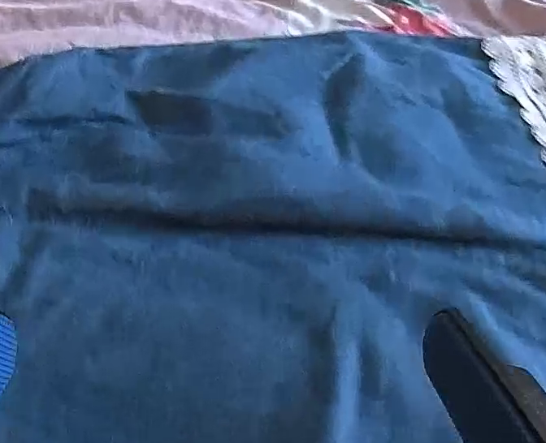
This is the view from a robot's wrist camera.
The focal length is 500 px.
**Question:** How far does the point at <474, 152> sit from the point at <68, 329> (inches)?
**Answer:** ~9.5 inches

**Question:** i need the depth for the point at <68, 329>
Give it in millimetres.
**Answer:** ~204 millimetres

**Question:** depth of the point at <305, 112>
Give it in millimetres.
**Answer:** ~287 millimetres

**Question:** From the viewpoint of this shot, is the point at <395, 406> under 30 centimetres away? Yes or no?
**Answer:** yes

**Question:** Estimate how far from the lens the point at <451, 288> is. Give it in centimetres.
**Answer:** ~20.9 centimetres

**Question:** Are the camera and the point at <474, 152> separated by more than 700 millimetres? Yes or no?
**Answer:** no

